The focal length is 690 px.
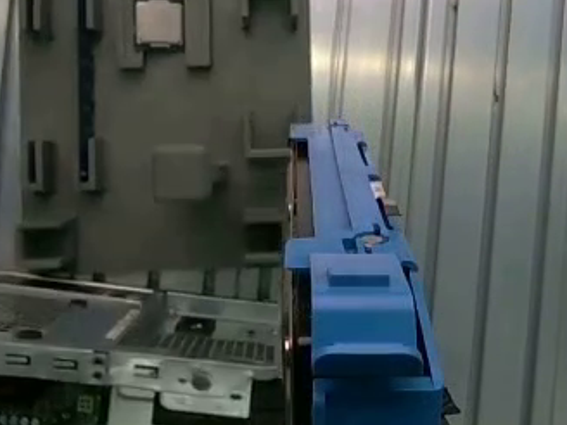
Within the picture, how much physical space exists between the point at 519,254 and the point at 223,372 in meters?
0.269

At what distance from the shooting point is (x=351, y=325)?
0.110 meters

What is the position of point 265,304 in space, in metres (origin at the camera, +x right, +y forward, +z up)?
(-0.012, 0.494, -0.065)

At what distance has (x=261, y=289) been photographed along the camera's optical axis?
1.648ft

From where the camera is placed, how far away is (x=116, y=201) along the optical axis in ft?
1.619

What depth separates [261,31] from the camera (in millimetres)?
485

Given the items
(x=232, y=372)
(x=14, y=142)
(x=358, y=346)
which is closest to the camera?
(x=358, y=346)

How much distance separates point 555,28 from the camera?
19.56 inches

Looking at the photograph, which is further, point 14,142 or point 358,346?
point 14,142

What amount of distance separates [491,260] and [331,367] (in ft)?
1.391

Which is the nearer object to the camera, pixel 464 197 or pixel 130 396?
pixel 130 396

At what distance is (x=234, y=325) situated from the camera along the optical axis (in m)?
0.474

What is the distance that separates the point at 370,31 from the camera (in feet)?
1.623

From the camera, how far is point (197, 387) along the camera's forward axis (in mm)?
333

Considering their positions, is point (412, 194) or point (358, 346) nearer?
point (358, 346)

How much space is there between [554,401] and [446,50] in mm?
271

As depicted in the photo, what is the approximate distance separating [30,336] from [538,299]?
13.85 inches

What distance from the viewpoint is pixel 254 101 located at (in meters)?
0.487

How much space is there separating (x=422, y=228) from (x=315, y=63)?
14.5 centimetres

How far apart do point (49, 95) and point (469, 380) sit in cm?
36.7

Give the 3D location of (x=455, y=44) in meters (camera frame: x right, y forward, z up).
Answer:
(0.127, 0.495, 0.125)

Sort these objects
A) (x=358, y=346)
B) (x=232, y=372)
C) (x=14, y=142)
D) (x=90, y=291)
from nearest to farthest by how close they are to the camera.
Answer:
(x=358, y=346) < (x=232, y=372) < (x=90, y=291) < (x=14, y=142)

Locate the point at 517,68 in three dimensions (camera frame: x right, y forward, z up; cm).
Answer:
(17.4, 49.7, 10.7)
